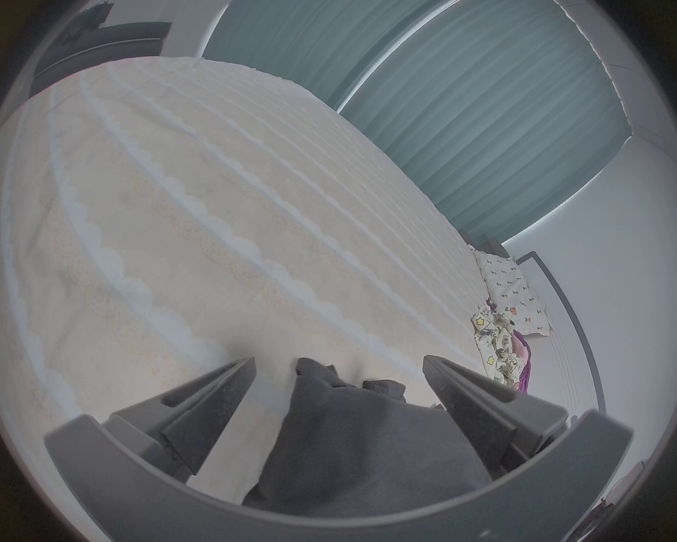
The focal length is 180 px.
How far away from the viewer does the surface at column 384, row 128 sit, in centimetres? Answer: 109.0 centimetres
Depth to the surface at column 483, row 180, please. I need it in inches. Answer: 43.4 inches
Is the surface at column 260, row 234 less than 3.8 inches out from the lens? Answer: no
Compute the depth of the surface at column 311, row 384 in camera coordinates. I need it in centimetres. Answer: 10.4 centimetres
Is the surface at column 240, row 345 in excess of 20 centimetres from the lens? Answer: no
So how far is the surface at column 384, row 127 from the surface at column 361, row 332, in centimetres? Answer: 145.7 centimetres
